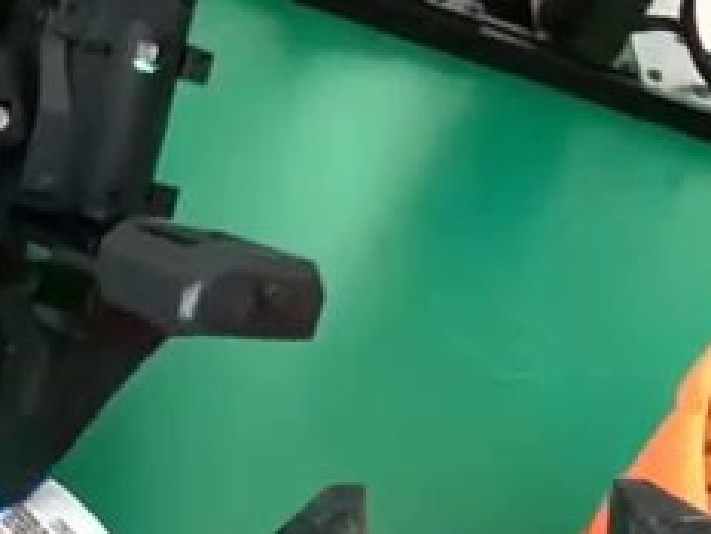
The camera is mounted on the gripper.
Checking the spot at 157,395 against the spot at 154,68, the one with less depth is the spot at 154,68.
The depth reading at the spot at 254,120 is forty-eight centimetres.
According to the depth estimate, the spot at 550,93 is fifty-eight centimetres from the camera.
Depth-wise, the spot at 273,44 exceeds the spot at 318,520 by forty-three centimetres.
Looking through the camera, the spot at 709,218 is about fifty-five centimetres away.
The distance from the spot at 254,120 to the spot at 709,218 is twenty-six centimetres.
